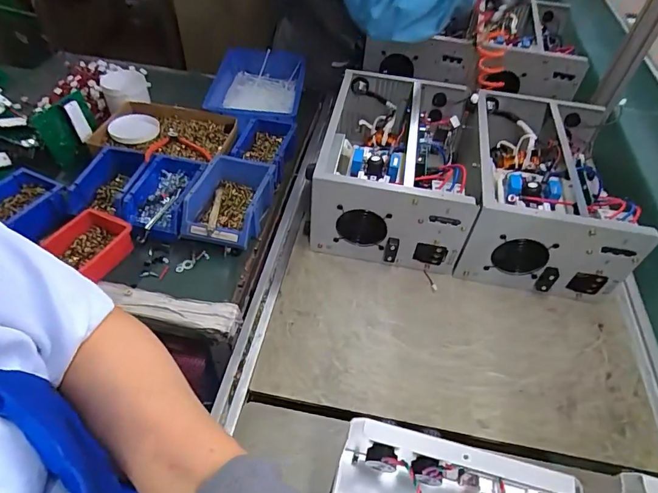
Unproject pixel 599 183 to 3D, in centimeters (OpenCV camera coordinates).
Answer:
(47.7, -11.1, 76.0)

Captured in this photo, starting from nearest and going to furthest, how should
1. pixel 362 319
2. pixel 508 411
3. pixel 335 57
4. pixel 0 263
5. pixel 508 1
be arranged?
pixel 0 263 → pixel 508 411 → pixel 362 319 → pixel 508 1 → pixel 335 57

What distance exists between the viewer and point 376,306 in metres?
0.744

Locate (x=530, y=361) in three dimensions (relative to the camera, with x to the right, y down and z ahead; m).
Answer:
(0.323, 0.185, 0.690)

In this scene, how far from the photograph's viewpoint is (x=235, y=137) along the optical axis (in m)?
0.923

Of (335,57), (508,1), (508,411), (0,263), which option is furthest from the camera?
(335,57)

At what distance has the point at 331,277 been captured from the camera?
77.6 cm

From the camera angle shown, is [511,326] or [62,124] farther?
[62,124]

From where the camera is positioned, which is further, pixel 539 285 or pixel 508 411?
pixel 539 285

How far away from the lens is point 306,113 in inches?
47.00

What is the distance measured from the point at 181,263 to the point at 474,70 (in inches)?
32.00

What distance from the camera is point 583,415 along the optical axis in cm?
64.2

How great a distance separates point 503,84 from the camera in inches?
41.21

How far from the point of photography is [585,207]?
700 millimetres

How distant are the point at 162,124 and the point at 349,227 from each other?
0.523m

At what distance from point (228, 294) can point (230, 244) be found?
0.302 ft

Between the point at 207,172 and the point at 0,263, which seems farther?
the point at 207,172

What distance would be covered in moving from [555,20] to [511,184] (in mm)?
859

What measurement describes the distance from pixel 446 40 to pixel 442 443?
3.230 feet

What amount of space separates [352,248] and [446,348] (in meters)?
0.236

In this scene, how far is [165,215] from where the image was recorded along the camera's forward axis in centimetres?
78.9

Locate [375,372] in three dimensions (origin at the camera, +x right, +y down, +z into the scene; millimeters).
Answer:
(72, 196, 668)

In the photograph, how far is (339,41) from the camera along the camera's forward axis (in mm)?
1050
